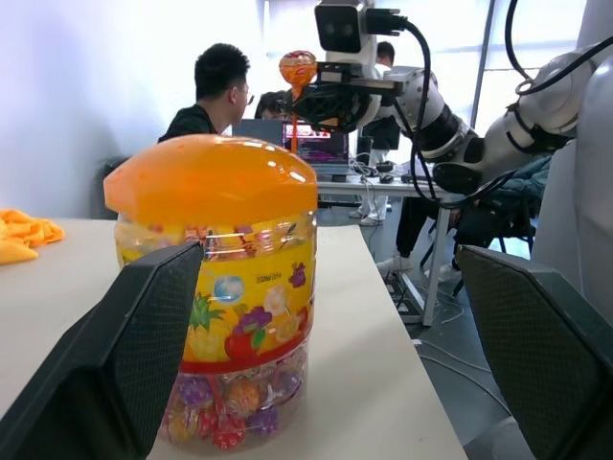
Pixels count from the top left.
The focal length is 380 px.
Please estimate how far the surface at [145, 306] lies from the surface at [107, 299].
7 mm
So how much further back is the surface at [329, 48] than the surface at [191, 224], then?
178 mm
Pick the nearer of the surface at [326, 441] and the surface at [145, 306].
the surface at [145, 306]
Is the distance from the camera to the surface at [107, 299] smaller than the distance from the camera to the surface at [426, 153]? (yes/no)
yes
